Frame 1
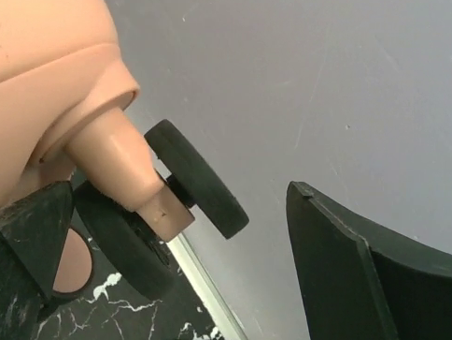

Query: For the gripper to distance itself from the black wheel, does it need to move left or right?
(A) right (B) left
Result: A
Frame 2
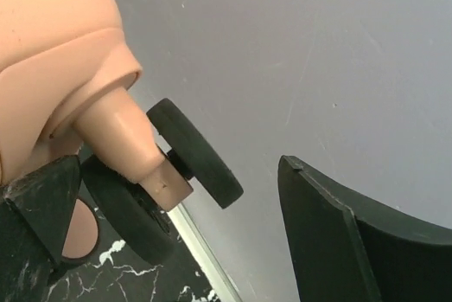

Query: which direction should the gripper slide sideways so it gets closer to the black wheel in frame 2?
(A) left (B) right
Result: A
